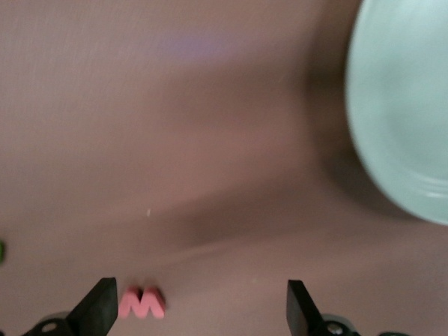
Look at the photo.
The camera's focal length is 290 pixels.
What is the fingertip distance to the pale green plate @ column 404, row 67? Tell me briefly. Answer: That's about 0.169 meters.
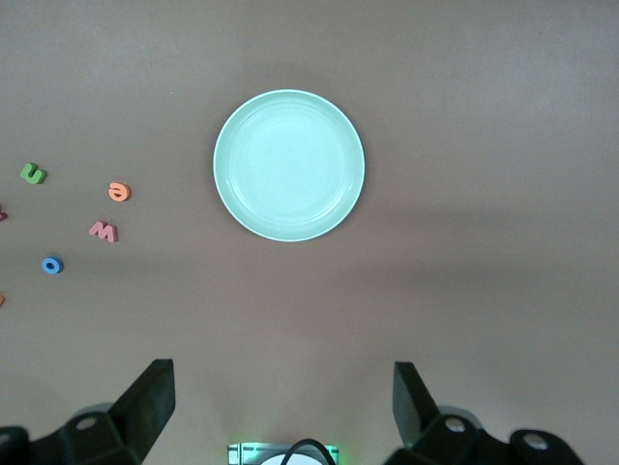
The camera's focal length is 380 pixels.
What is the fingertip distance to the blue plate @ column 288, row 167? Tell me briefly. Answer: That's about 0.379 meters.
